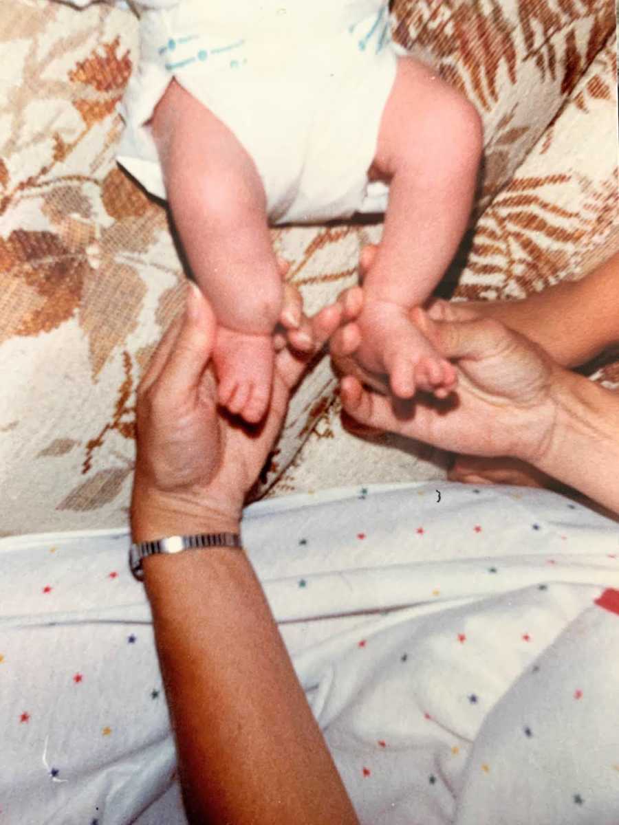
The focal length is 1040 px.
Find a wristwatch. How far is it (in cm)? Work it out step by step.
Location: (177, 547)
Opposite edges: (128, 557), (239, 535)
Apparent span = sqrt((239 - 128)**2 + (557 - 535)**2) = 113 px
True span ~ 5.8 cm
Distance from the camera = focal length * true span / apparent span = 1040 * 5.8 / 113 = 53.4 cm
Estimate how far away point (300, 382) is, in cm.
59.9
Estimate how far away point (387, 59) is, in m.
0.529
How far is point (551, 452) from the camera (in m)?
0.579
